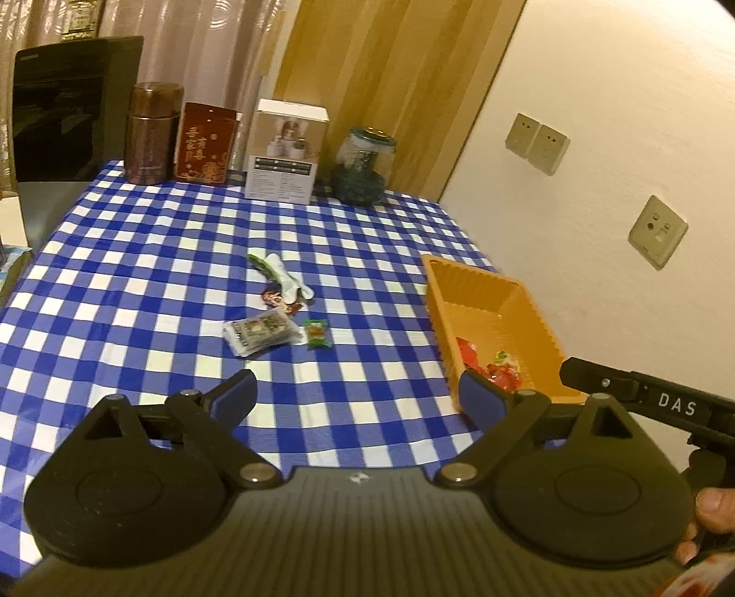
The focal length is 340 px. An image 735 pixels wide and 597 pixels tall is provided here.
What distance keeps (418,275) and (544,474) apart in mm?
555

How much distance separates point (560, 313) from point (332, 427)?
1.548 feet

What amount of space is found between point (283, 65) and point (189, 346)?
58.2 centimetres

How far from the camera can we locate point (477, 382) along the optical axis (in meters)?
0.120

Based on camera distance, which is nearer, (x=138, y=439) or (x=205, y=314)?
(x=138, y=439)

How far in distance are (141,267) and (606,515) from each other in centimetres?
50.1

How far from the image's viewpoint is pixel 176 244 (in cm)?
46.2

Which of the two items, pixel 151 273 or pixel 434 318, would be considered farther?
pixel 434 318

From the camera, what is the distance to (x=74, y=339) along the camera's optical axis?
0.918 ft

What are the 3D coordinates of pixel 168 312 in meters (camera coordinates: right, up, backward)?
(-0.226, -0.028, -0.365)

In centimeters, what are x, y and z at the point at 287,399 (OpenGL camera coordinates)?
(-7.3, -11.4, -33.7)

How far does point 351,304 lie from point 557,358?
31.8 cm

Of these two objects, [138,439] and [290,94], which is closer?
[138,439]

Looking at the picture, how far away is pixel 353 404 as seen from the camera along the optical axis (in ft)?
1.164

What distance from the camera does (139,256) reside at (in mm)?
415

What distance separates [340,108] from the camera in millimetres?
688

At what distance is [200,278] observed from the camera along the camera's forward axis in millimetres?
430

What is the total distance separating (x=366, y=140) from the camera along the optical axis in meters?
0.649

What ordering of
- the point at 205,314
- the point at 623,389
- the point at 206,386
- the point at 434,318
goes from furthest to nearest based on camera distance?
1. the point at 434,318
2. the point at 205,314
3. the point at 206,386
4. the point at 623,389

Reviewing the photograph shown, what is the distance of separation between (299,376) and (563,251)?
1.688ft

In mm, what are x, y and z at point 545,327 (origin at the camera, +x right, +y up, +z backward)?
(297, -60, -479)

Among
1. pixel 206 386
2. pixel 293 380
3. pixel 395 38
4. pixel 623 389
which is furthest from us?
pixel 395 38

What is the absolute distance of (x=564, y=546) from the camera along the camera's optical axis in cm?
3.5
